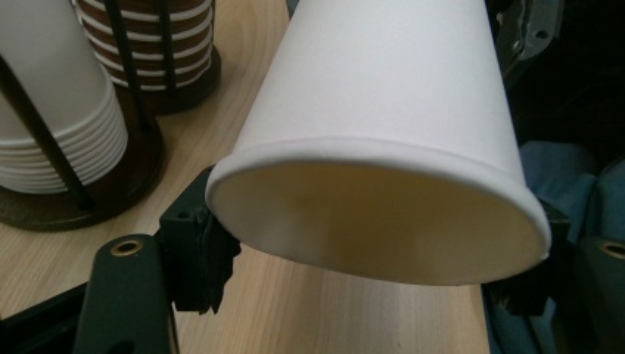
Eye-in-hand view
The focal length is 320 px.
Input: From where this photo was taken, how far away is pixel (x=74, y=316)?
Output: approx. 62 millimeters
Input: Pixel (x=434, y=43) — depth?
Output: approx. 60 millimeters
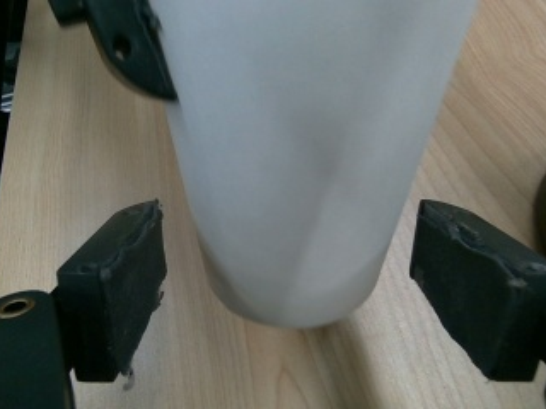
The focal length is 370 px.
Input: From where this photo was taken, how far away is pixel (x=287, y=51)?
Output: approx. 61 millimeters
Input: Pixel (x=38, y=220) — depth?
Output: approx. 183 millimeters
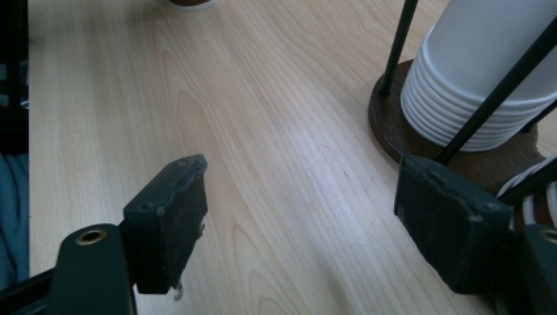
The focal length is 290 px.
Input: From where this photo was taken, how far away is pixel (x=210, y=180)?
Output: approx. 198 millimeters
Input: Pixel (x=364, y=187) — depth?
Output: approx. 187 millimeters
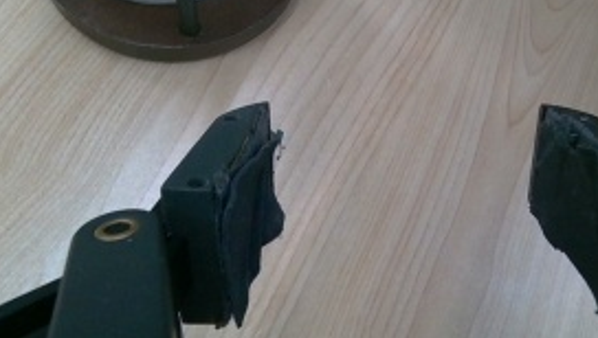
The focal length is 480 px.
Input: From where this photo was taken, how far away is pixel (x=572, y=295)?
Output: approx. 182 millimeters
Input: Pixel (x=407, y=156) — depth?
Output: approx. 193 millimeters
